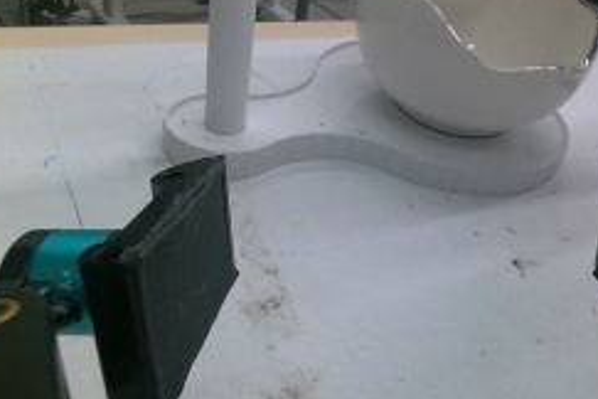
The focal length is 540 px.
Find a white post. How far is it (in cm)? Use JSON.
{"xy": [225, 48], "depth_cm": 24.1}
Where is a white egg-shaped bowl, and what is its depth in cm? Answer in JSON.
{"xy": [478, 23], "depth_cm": 35.0}
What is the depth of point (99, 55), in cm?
32.5
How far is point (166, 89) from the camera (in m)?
0.309
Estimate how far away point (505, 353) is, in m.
0.209
